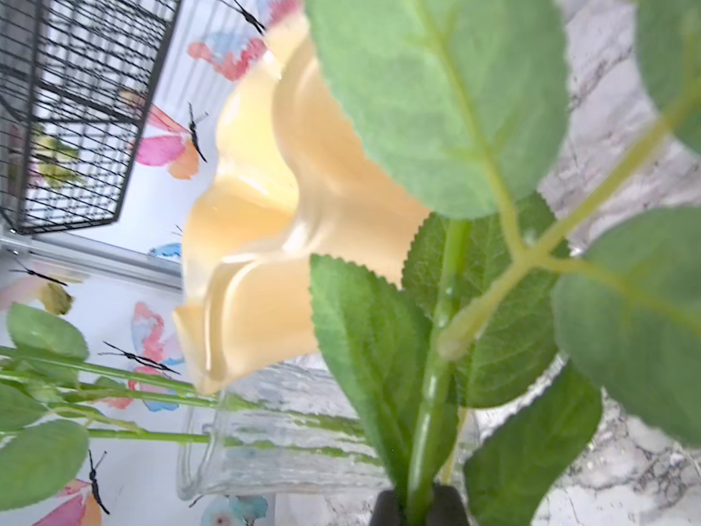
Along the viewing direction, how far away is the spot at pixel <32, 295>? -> 0.608 m
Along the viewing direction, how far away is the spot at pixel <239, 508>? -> 0.626 m
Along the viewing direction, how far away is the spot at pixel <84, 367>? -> 0.273 m
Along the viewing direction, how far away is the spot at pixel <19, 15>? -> 0.380 m
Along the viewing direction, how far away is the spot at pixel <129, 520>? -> 0.564 m
